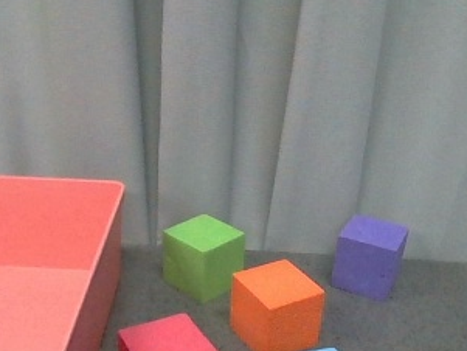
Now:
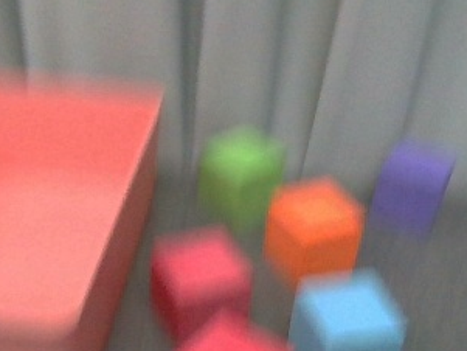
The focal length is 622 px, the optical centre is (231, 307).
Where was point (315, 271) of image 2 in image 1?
[281, 342]
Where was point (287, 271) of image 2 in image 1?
[254, 344]
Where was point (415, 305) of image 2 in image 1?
out of view
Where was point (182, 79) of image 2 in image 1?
[142, 167]
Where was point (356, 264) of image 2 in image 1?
[320, 334]
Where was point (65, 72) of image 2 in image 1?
[30, 166]
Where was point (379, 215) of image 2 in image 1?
[340, 284]
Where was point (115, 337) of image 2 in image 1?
out of view
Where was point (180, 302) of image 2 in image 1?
out of view
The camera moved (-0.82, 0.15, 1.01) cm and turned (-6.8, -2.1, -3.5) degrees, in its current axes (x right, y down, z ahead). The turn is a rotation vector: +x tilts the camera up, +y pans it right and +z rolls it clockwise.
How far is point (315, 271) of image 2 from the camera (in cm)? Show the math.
Match in image 1: (281, 342)
Lens distortion: small
Corrected for the turn = (281, 342) rotated by (6.8, 2.1, 3.5) degrees = (304, 272)
Parallax in x = 304 - 315 = -11 px
Pixels from centre = 304 - 231 = 73 px
Depth = (focal length * move right - pixels from centre * move ahead) / parallax = (622 * (-0.82) - 73 * 1.01) / (-11) = (-510.04 - 73.73) / (-11) = -583.77 / (-11) = 53.1 cm
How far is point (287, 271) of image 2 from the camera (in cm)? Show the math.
Match in image 1: (254, 344)
Lens distortion: small
Corrected for the turn = (254, 344) rotated by (6.8, 2.1, 3.5) degrees = (277, 272)
Parallax in x = 277 - 287 = -10 px
Pixels from centre = 277 - 231 = 46 px
Depth = (focal length * move right - pixels from centre * move ahead) / parallax = (622 * (-0.82) - 46 * 1.01) / (-10) = (-510.04 - 46.46) / (-10) = -556.5 / (-10) = 55.6 cm
